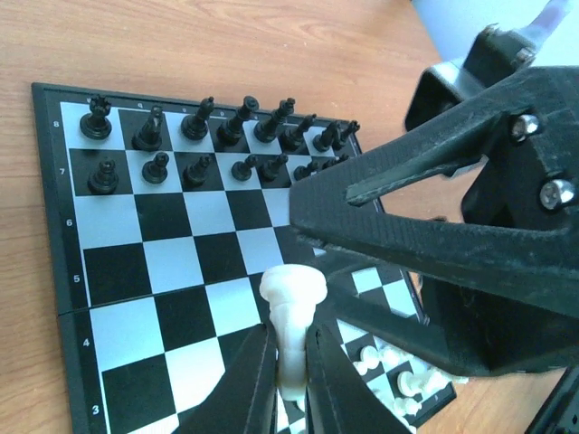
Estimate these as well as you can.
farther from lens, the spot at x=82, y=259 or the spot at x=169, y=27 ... spot at x=169, y=27
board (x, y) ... x=163, y=244
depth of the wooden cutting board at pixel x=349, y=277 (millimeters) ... no wooden cutting board visible
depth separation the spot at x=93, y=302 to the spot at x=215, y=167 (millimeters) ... 75
